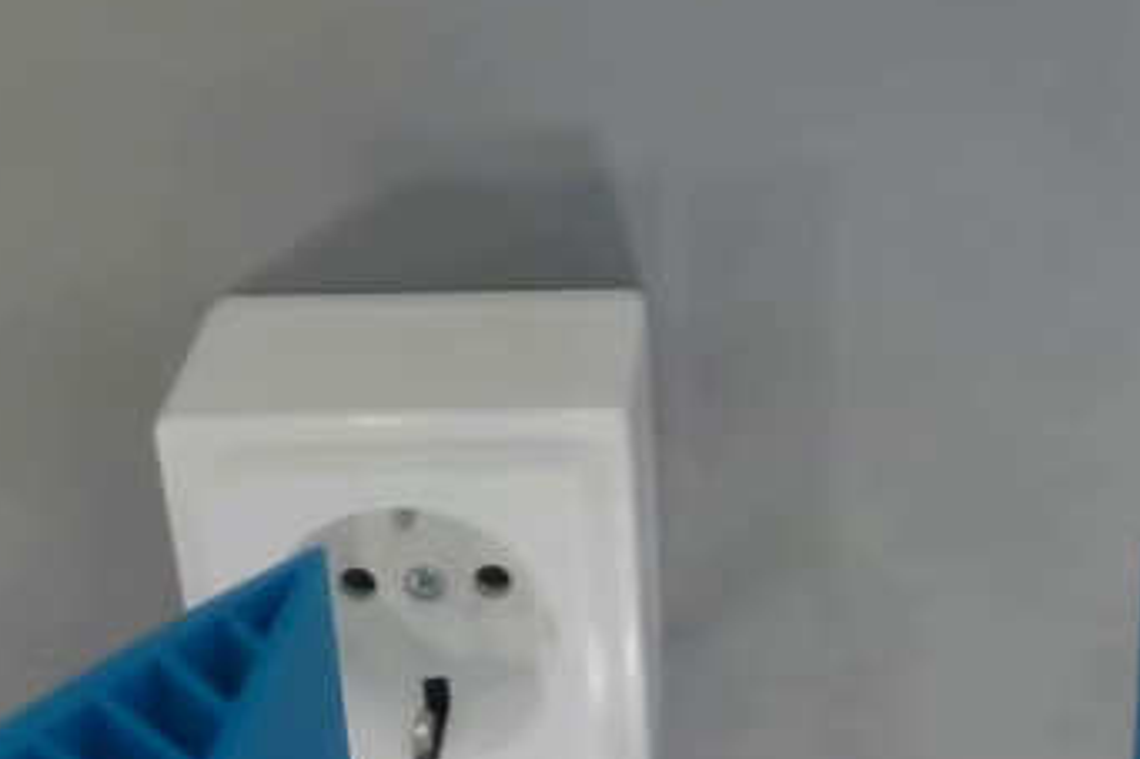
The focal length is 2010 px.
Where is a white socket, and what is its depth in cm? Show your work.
Position in the image: (449, 443)
Endpoints: (177, 557), (652, 547)
Span in pixels = sqrt((652 - 177)^2 + (557 - 547)^2) = 475 px
True span: about 6.3 cm
Depth = focal length * true span / span in pixels = 2010 * 6.3 / 475 = 26.7 cm
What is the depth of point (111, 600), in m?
0.324
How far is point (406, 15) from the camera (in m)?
0.282
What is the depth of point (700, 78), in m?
0.286
